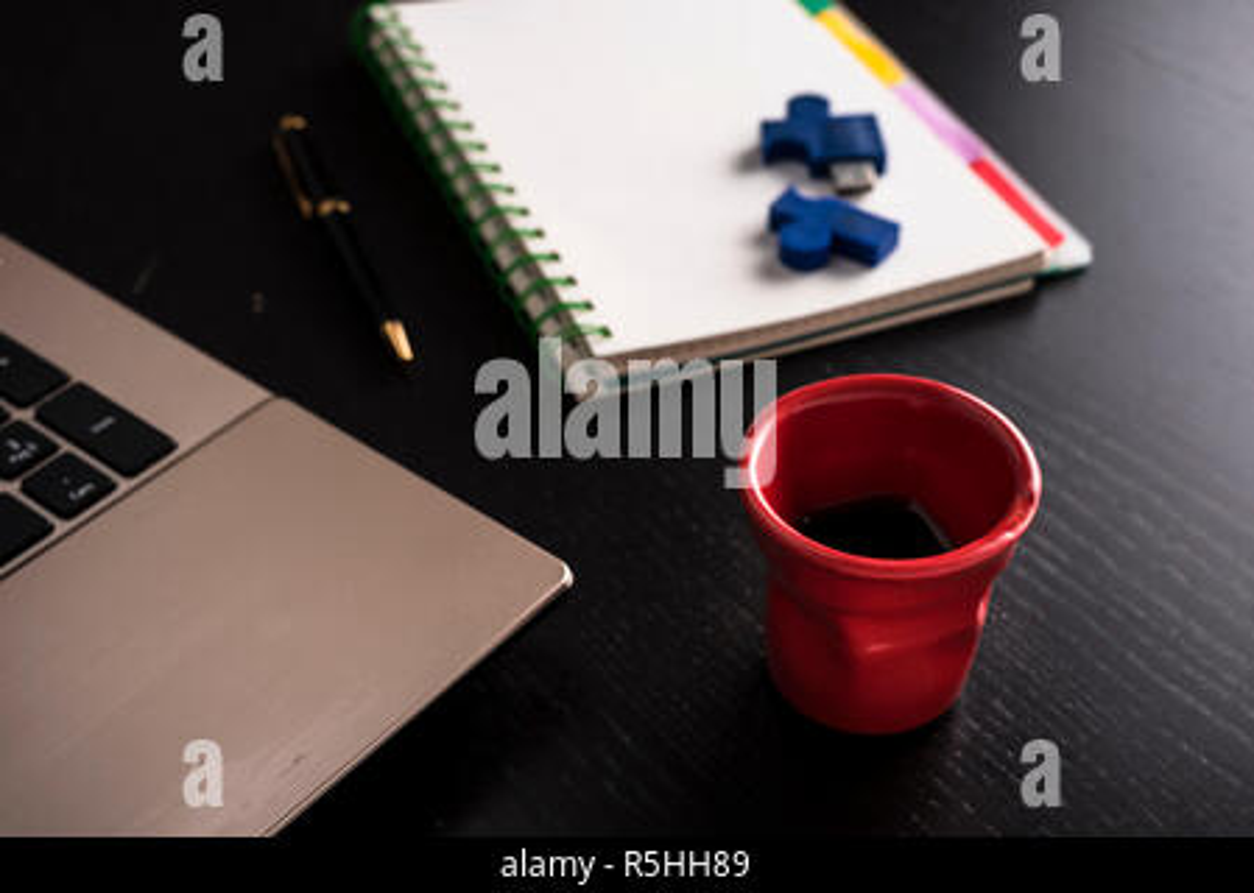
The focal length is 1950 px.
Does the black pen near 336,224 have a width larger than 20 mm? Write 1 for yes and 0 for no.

0

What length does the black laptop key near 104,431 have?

34 mm

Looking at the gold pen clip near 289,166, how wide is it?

4 mm

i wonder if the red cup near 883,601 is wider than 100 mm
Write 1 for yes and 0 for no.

0

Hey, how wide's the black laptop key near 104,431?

15 mm

